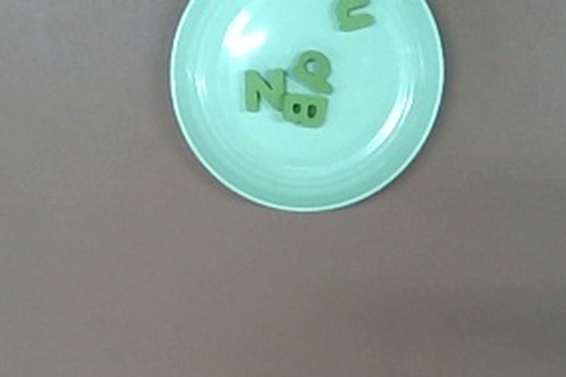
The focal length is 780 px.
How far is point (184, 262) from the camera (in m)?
0.626
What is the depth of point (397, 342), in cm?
63.1
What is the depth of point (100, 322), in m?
0.641
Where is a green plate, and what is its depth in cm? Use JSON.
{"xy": [307, 50], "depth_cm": 57.9}
